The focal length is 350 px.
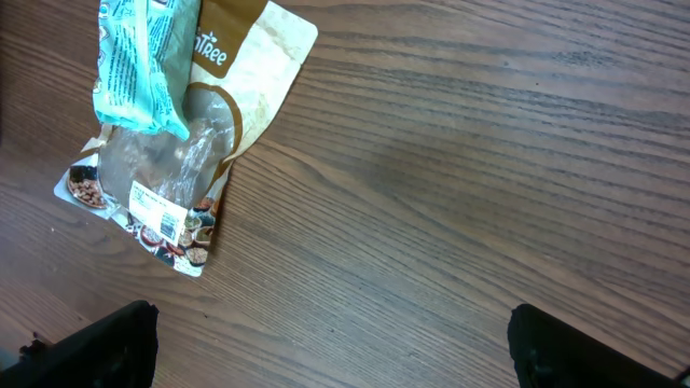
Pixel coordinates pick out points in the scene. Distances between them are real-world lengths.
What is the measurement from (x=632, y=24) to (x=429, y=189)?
0.139 m

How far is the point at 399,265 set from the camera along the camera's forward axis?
0.257 metres

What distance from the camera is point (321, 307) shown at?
0.950 ft

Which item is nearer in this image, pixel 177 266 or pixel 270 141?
pixel 270 141

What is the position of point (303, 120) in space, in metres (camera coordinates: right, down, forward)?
(-0.028, -0.054, 0.259)

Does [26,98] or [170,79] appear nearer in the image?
[170,79]

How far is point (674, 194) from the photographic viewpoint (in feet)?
0.632

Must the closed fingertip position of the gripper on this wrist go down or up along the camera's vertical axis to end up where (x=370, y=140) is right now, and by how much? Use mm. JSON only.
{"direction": "up", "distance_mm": 71}

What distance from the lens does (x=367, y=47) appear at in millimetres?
232

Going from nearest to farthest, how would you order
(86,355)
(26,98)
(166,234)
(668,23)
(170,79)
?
(86,355) < (668,23) < (170,79) < (166,234) < (26,98)

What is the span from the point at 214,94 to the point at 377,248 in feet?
0.549

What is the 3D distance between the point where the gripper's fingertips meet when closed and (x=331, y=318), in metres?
0.206

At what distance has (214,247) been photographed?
0.316 m

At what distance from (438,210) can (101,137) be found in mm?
285

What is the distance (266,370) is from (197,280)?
4.19 inches

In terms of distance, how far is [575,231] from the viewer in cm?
21.3

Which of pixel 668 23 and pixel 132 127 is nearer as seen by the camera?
pixel 668 23

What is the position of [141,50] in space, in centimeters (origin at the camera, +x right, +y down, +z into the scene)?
(-14.2, -10.1, 24.6)

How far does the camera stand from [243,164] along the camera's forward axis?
0.285 m

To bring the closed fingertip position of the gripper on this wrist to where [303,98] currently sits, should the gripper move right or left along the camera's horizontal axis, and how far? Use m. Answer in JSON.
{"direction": "left", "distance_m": 0.028}

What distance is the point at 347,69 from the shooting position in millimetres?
240

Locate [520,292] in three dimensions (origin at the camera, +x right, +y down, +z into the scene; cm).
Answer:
(11.9, 6.7, 23.2)

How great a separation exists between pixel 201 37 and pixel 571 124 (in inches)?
10.15

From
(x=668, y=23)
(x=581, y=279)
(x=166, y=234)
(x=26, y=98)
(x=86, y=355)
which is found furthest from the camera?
(x=26, y=98)

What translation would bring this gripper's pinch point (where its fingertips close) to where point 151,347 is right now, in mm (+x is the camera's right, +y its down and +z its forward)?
(-49, 5, -6)

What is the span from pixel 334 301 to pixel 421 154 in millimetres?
137

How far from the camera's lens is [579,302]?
22.1 centimetres
